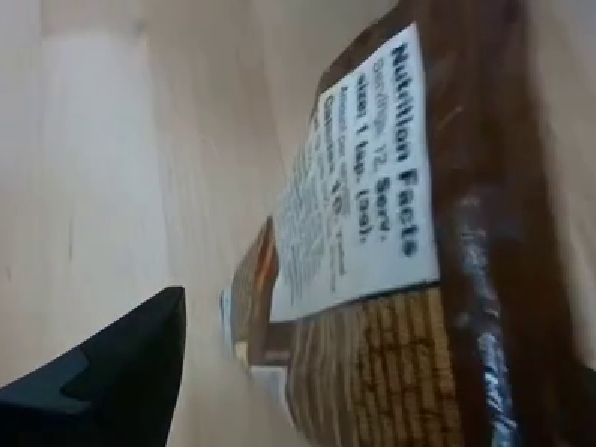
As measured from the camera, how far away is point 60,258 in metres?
0.169

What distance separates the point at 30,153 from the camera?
0.599ft

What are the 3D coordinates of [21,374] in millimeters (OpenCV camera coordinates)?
(-95, 52, 156)

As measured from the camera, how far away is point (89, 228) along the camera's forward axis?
0.174 meters

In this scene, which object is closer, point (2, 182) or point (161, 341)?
point (161, 341)

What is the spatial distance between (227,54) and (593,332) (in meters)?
0.166

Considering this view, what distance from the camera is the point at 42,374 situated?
6.2cm

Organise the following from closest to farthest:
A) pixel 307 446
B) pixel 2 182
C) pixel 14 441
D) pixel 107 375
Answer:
1. pixel 14 441
2. pixel 107 375
3. pixel 307 446
4. pixel 2 182

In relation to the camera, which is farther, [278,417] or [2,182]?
[2,182]

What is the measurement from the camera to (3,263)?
168mm

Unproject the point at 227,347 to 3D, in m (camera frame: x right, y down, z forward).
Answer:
(-0.024, 0.042, 0.162)

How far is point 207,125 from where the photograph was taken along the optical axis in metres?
0.189

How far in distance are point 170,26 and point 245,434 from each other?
165 millimetres

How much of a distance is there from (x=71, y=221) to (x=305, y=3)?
0.436 feet

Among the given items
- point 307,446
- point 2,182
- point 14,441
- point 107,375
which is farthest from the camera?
point 2,182

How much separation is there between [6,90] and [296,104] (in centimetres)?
12.2

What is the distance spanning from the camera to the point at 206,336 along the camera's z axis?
0.535 ft

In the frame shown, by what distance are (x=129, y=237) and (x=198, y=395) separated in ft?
0.201

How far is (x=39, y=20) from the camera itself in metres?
0.203

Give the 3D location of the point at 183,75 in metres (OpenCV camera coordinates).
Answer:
(-0.047, -0.061, 0.196)

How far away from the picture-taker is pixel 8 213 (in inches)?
6.85

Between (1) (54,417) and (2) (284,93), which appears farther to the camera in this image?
(2) (284,93)

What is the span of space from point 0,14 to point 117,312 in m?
0.150
